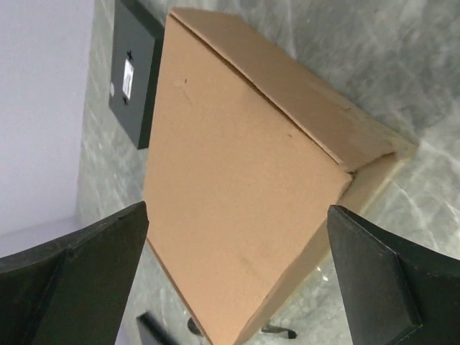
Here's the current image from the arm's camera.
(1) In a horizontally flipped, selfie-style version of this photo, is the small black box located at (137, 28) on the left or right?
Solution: right
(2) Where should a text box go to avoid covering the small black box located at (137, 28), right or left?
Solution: right
